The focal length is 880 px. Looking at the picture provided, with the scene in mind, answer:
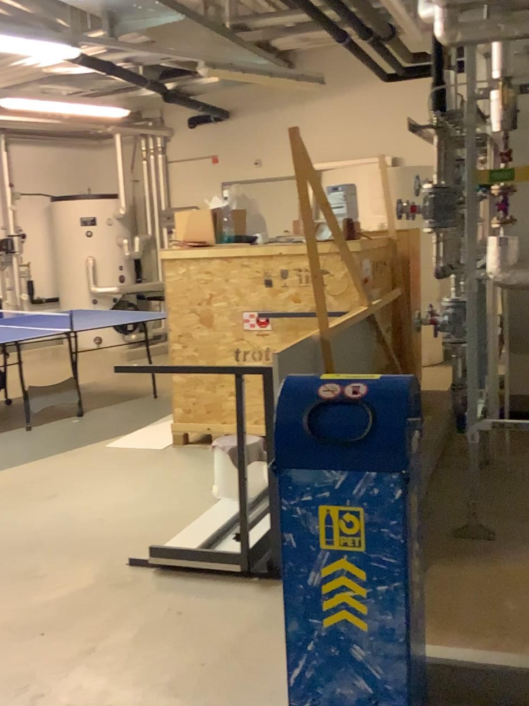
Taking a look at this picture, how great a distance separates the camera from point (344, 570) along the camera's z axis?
2.48 m

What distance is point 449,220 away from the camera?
4060 millimetres

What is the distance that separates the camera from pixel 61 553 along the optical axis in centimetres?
417

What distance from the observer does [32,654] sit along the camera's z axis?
3.19 metres

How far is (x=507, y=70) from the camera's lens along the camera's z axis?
3.60 m

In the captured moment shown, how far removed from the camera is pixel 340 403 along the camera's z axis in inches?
96.5

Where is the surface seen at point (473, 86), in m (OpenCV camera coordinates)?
(0.89, -1.12, 3.74)

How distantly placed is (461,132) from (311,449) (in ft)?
6.71

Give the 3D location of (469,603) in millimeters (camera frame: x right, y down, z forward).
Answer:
(801, 979, 3436)

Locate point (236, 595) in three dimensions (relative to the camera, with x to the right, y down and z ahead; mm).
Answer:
(-117, 1013, 3673)

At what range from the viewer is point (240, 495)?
4300mm

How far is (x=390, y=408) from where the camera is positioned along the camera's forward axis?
2421 mm

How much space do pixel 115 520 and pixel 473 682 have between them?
2.31 meters

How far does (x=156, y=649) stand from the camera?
3200 millimetres
